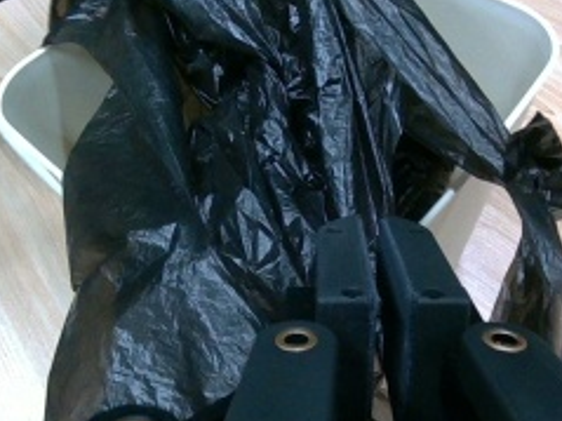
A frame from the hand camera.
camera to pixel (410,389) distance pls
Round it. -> 8cm.
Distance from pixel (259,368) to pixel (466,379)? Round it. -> 3cm.
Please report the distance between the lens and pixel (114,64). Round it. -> 20cm.
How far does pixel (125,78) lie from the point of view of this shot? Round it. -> 19cm.
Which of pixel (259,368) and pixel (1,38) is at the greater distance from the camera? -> Pixel (1,38).
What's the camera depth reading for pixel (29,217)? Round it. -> 34cm.
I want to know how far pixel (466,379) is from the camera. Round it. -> 7cm.
